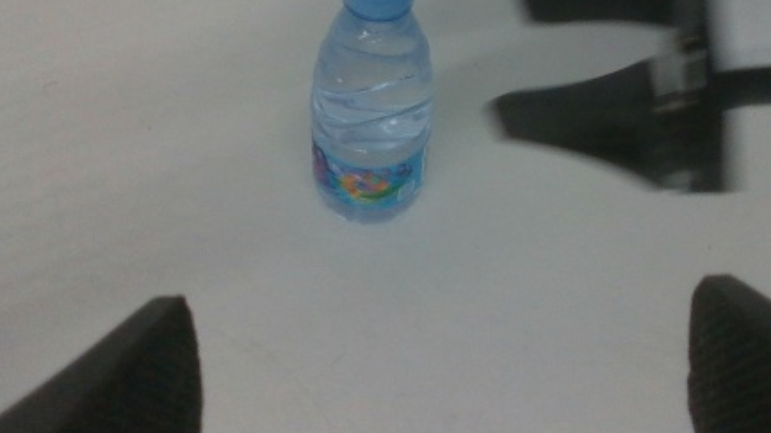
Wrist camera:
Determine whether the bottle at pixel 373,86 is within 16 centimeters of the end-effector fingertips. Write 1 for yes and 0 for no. 0
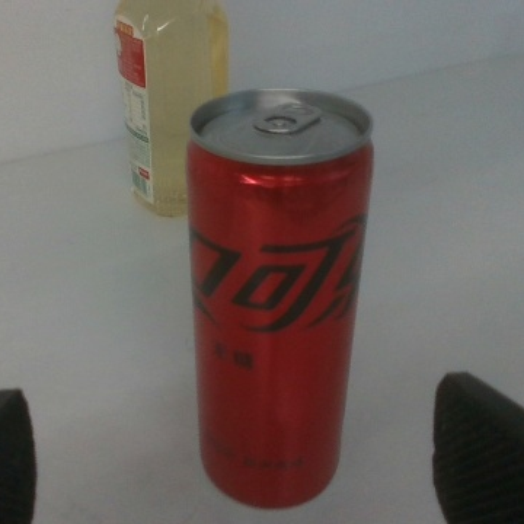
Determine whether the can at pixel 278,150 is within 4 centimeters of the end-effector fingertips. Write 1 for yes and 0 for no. 0
